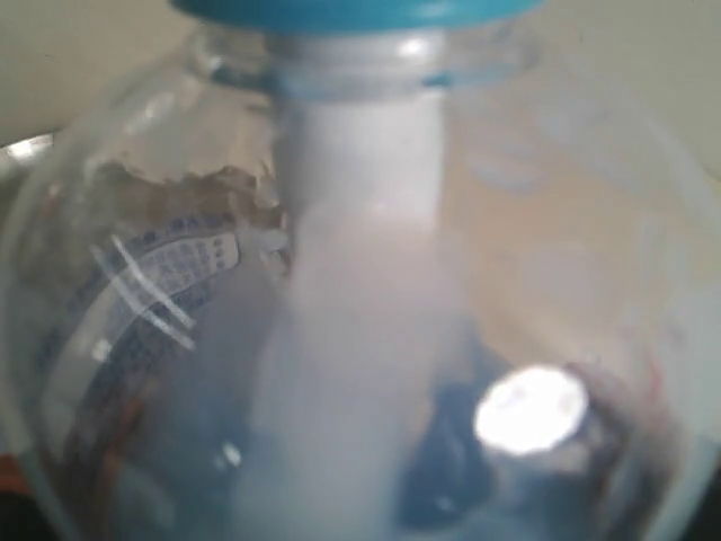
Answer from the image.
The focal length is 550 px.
Input: Which is the far one, pixel <561, 37> or pixel <113, 88>?
(A) pixel <561, 37>
(B) pixel <113, 88>
Output: A
Input: Which is the far one, pixel <24, 132> or pixel <628, 27>?
(A) pixel <24, 132>
(B) pixel <628, 27>
Output: B
Input: How far is pixel <628, 27> away from pixel <24, 132>?
(A) 36.1 in
(B) 150.6 in
(C) 17.7 in
(D) 73.8 in
Output: C
Input: Estimate the distance between the camera and pixel <674, 72>.
(A) 16.8 in
(B) 10.5 in
Output: A
